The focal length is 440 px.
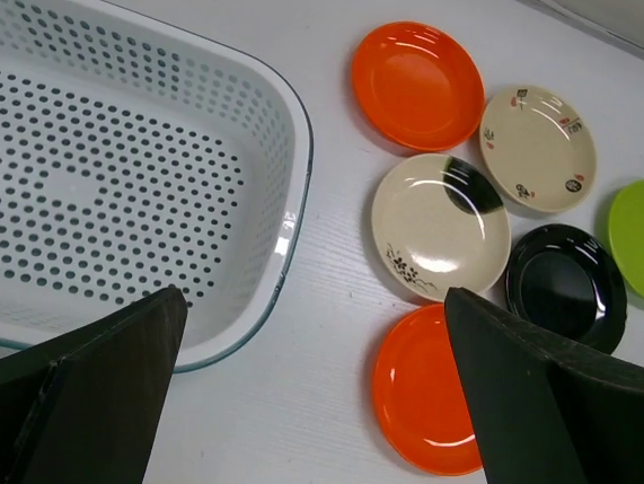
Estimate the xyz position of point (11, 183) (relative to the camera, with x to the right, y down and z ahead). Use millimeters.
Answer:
(-253, -48, 361)

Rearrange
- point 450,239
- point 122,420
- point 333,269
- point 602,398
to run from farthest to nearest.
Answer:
point 450,239
point 333,269
point 122,420
point 602,398

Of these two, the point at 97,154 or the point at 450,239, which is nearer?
the point at 97,154

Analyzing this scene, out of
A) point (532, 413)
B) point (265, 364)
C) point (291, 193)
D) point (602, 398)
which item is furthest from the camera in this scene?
point (265, 364)

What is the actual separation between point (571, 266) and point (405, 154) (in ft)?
0.710

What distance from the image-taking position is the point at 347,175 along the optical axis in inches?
17.17

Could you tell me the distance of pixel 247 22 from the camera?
1.474 ft

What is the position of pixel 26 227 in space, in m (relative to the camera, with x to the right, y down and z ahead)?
(-0.238, -0.012, 0.356)

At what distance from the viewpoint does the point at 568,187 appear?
0.492 metres

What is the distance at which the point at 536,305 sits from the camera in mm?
444

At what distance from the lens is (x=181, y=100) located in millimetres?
393

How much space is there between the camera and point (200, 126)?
0.407 metres

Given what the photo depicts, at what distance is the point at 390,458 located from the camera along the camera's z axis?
0.384 metres

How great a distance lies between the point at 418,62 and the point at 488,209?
177mm

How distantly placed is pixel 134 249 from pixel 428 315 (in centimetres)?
26.6

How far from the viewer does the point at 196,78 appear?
1.197 feet

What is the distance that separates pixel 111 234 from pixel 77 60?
0.488ft

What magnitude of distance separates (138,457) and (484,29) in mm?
566

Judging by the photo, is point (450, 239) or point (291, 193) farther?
point (450, 239)

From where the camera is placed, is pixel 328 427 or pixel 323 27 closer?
pixel 328 427

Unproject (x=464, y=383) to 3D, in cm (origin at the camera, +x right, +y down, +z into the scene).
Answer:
(4.3, 4.2, 13.1)

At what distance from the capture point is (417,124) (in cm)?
46.1

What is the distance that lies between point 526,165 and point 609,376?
1.533 feet
